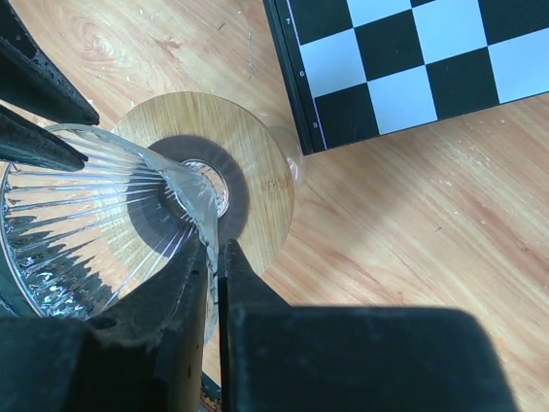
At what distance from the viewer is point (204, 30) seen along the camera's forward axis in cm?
32.1

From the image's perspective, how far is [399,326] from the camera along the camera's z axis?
0.117 ft

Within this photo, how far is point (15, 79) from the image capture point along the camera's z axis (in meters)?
0.107

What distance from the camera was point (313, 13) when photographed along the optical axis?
0.273 meters

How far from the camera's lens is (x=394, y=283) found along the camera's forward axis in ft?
1.100

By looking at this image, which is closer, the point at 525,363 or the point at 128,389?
the point at 128,389

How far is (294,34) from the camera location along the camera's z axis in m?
0.277

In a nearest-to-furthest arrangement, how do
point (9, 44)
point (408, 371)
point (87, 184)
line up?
point (408, 371), point (9, 44), point (87, 184)

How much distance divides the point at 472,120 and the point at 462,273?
11.2 cm

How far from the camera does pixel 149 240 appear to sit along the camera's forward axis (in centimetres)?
17.2

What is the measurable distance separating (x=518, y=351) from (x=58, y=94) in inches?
13.88

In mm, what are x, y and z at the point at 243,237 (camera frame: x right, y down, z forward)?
(-14, 14, 184)

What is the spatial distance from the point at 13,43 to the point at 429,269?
30.8cm

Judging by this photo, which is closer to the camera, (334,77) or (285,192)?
(285,192)

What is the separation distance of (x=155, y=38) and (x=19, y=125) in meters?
0.256

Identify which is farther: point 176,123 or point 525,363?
point 525,363

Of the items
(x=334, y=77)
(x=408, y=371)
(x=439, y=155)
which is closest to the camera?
(x=408, y=371)

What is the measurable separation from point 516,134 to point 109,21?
12.70 inches

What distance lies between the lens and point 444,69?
0.877 ft

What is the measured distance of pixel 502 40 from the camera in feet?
0.852

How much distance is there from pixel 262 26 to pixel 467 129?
0.547ft

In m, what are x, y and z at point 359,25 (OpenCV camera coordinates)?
(0.053, -0.116, 0.270)

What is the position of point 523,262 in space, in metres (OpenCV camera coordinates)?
(0.176, 0.040, 0.318)
